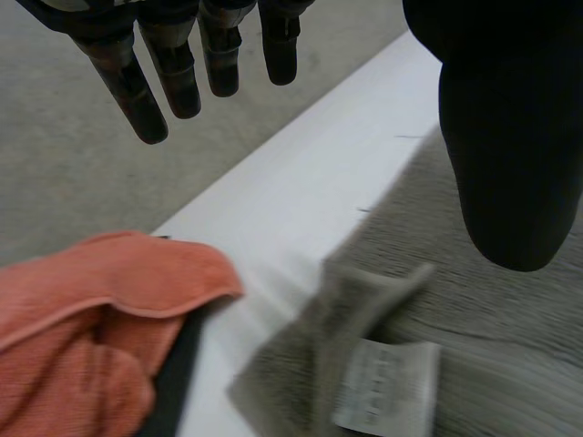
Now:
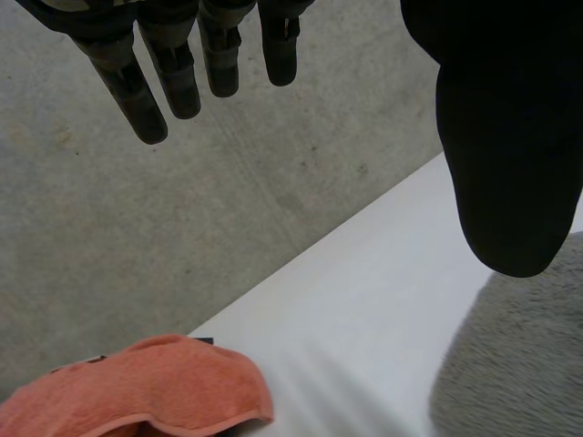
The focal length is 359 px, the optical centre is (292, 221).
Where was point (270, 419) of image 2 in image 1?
[240, 294]
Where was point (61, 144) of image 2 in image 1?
out of view
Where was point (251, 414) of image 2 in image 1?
[221, 291]
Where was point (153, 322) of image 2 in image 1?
[101, 231]
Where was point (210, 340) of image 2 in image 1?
[166, 237]
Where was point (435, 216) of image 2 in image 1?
[393, 99]
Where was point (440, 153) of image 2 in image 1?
[394, 43]
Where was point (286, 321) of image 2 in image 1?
[246, 212]
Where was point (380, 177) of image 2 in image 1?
[333, 69]
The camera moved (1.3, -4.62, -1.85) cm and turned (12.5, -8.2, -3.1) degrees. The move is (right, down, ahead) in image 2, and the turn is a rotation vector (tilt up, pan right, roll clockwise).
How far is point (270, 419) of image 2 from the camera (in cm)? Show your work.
Match in image 1: (240, 294)
Lens distortion: small
With the camera's turn undone = (240, 294) rotated by (-12.5, 8.2, 3.1) degrees = (284, 378)
Shift in y = 378 - 419 = -41 px
Pixels from centre = 378 - 221 = 157 px
Depth = (focal length × move down - pixels from centre × move ahead) / shift = (359 × (-4.62) - 157 × (-1.85)) / (-41) = (-1658.58 - (-290.45)) / (-41) = -1368.13 / (-41) = 33.4 cm
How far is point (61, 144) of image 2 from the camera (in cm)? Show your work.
Match in image 1: out of view, so can't triangulate
Estimated depth ≈ 59.3 cm
